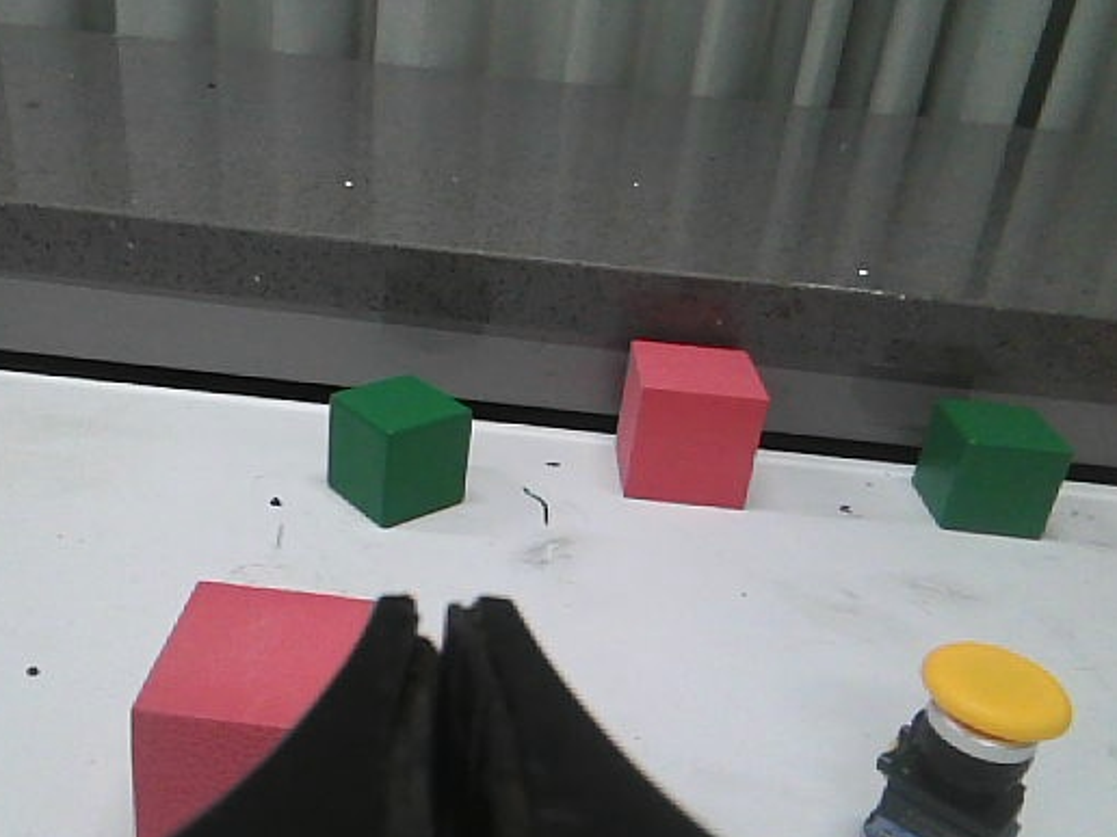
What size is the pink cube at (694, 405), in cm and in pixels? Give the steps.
True span ≈ 8.1 cm
Edges: (682, 503), (702, 346)
Span in the image = sqrt((702 - 682)^2 + (503 - 346)^2) = 158 px
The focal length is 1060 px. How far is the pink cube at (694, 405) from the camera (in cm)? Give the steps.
Distance from the camera = focal length * true span / span in the image = 1060 * 8.1 / 158 = 54.3 cm
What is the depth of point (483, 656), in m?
0.105
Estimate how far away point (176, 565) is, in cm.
44.0
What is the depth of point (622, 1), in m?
1.108
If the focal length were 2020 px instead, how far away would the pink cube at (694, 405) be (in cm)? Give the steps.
Distance from the camera = focal length * true span / span in the image = 2020 * 8.1 / 158 = 103.6 cm
